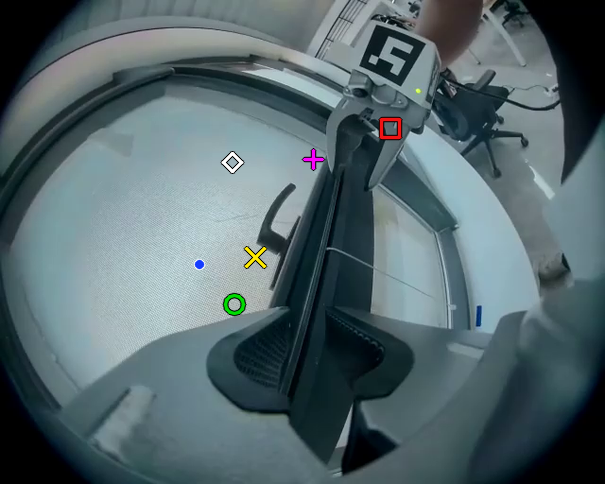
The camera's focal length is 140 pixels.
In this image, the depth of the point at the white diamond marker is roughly 0.254 m.
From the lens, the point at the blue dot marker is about 0.164 m away.
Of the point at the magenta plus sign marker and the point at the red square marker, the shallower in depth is the point at the red square marker.
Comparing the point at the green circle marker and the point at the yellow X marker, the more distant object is the point at the yellow X marker.
